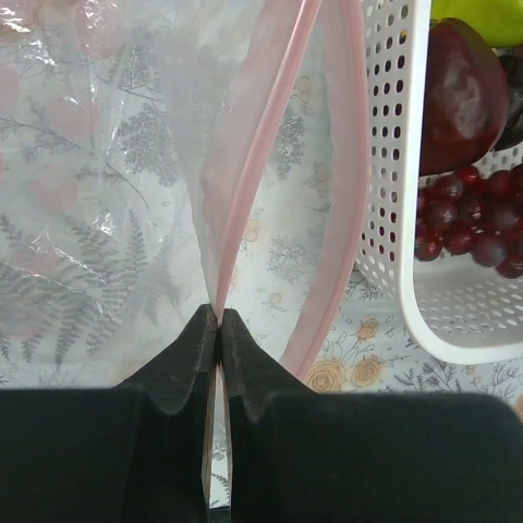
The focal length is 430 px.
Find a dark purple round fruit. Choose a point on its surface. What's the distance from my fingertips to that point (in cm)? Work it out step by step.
Where the fingertips would meet: at (218, 317), depth ≈ 14.9 cm
Dark purple round fruit: at (488, 251), depth ≈ 27.1 cm
Ahead = object depth - fingertip depth = 27.1 - 14.9 = 12.2 cm
Right of the fingertips ≈ 17.2 cm
Down from the fingertips ≈ -2.7 cm
Total distance = √(ahead² + right² + down²) = √(12.2² + 17.2² + (-2.7)²) = 21.3 cm
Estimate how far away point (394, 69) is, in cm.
21.9
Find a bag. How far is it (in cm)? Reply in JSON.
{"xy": [82, 149], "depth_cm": 24.2}
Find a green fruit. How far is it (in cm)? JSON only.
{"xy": [506, 22], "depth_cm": 24.8}
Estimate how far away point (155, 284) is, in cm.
27.7
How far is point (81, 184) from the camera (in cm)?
24.7
